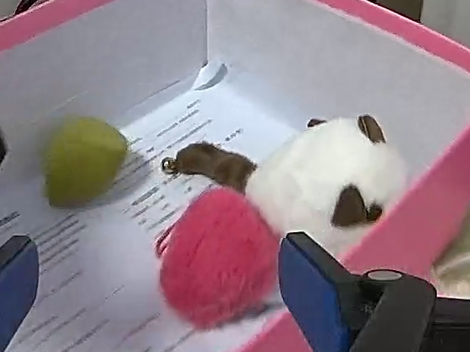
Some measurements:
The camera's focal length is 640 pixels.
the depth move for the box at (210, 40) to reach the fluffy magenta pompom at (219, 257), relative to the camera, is closer
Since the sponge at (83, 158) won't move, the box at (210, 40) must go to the left in the image to meet it.
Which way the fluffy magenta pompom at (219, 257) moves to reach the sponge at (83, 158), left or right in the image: left.
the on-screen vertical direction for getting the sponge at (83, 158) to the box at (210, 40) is up
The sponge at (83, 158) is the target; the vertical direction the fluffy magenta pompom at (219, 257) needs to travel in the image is up.
